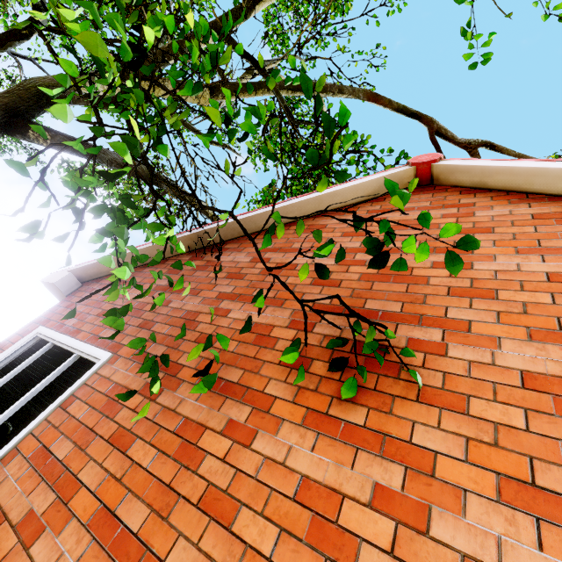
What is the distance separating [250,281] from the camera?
133 inches

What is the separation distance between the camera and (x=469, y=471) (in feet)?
4.46

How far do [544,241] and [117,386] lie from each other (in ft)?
13.2

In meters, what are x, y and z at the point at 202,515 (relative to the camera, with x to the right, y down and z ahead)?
(-0.43, 1.29, 1.55)

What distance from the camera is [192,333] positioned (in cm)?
290

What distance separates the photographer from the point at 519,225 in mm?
2744

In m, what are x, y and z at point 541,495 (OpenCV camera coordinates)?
(1.13, 0.94, 1.22)

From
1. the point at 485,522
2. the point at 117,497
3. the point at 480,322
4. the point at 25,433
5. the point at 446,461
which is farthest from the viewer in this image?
the point at 25,433

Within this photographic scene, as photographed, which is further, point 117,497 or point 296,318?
point 296,318

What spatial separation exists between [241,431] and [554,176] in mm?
3833

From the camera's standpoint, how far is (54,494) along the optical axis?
190cm

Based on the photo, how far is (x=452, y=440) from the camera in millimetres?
1483

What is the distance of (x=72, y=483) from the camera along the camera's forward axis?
1932mm

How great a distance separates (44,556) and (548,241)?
424 centimetres

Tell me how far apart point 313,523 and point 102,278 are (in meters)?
4.99

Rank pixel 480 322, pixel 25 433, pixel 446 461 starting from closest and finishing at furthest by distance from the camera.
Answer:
1. pixel 446 461
2. pixel 480 322
3. pixel 25 433

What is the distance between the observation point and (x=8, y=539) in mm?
1751

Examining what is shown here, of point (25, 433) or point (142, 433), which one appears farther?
point (25, 433)

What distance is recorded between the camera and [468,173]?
11.7ft

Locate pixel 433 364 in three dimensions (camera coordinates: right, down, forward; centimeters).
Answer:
(100, 55, 185)

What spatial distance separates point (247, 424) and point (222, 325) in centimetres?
115

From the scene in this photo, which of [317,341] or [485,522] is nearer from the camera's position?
[485,522]

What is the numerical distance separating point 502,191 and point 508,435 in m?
3.03
